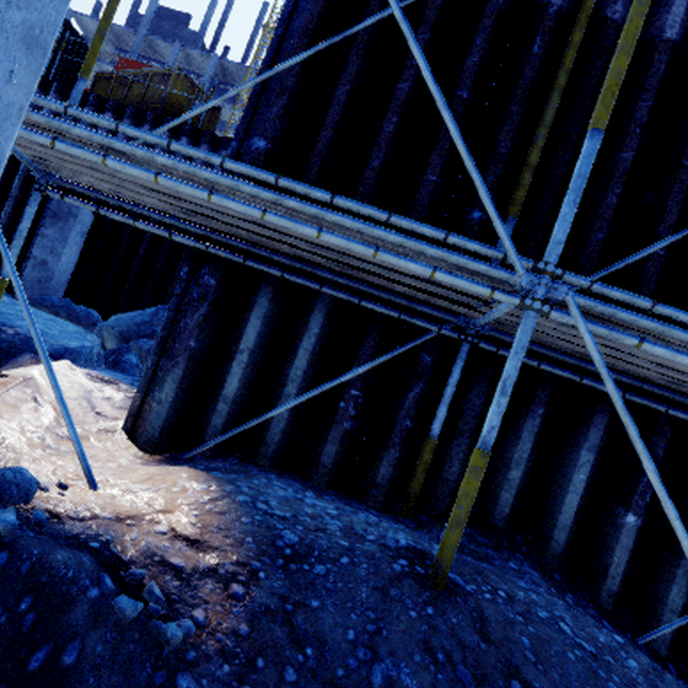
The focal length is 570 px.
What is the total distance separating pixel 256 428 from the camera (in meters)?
4.94

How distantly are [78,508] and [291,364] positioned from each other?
246 centimetres

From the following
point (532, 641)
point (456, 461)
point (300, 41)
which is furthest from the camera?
point (300, 41)

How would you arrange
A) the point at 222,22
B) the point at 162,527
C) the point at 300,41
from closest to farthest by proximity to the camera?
the point at 162,527, the point at 300,41, the point at 222,22

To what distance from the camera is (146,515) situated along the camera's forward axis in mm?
2889

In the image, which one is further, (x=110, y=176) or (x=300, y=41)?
(x=300, y=41)

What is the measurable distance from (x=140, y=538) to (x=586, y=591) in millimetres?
3795

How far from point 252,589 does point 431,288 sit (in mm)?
2558

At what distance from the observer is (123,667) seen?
6.57ft

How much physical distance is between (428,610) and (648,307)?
2.07 m

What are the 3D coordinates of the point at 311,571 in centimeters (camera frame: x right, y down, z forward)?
(-19, 122, 296)

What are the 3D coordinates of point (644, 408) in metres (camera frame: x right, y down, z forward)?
(2.49, 0.56, 5.08)

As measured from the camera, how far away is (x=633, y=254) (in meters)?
5.08

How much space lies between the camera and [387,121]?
520cm

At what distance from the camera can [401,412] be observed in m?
4.90

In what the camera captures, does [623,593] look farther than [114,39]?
No

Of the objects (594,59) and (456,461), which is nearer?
(456,461)

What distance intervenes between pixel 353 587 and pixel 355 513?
93 cm

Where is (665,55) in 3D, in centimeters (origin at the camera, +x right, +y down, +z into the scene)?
(272, -246, 536)

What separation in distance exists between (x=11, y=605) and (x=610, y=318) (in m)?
3.46

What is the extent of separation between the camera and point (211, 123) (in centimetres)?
1591

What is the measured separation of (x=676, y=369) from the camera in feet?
14.0

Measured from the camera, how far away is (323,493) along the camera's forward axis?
4477 millimetres
